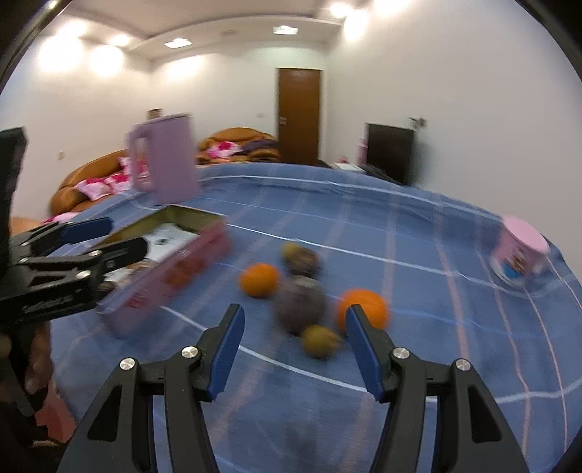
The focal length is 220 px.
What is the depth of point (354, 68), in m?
2.126
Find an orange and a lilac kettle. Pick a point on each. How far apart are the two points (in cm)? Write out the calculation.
Orange: at (257, 281), depth ≈ 21.3 cm
Lilac kettle: at (170, 151), depth ≈ 41.4 cm
Gap in the image plane ≈ 35.0 cm
Depth gap = 41.4 - 21.3 = 20.1 cm
Distance = √(gap in the image plane² + depth gap²) = √(35.0² + 20.1²) = 40.4 cm
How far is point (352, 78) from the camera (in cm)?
225.5
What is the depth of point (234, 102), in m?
3.408
